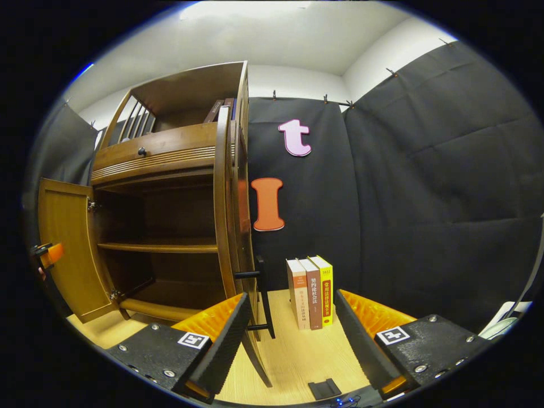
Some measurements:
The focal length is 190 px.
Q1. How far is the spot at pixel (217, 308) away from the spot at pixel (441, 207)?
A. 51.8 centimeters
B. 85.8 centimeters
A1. B

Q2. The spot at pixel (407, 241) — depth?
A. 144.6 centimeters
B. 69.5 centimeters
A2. B

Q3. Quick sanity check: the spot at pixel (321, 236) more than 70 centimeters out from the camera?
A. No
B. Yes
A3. B

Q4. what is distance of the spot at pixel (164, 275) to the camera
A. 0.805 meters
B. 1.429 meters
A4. A

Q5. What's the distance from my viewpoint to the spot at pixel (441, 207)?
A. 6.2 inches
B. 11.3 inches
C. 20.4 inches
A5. C

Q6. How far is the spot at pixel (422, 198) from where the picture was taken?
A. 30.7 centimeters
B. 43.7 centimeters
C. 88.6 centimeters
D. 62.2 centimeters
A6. D

